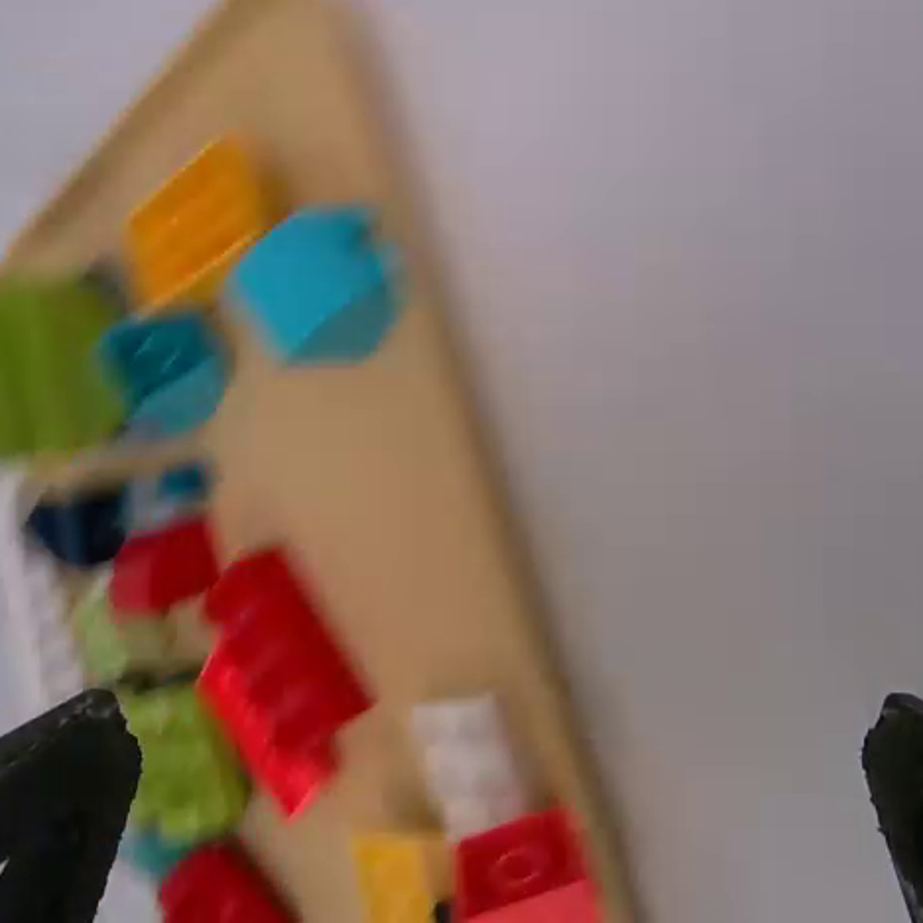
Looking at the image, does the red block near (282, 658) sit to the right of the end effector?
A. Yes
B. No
B. No
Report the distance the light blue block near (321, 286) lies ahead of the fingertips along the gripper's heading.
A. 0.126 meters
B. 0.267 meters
A. 0.126 meters
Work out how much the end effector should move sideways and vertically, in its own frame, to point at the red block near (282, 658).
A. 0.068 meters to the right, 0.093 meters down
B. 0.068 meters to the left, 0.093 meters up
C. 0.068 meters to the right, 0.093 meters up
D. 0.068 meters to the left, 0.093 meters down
D. 0.068 meters to the left, 0.093 meters down
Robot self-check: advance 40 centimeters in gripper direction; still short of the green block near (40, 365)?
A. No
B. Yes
A. No
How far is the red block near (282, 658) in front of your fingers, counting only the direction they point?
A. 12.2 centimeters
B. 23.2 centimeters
A. 12.2 centimeters
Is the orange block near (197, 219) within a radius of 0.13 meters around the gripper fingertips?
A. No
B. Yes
A. No
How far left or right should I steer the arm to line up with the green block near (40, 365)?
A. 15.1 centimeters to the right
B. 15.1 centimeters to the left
B. 15.1 centimeters to the left
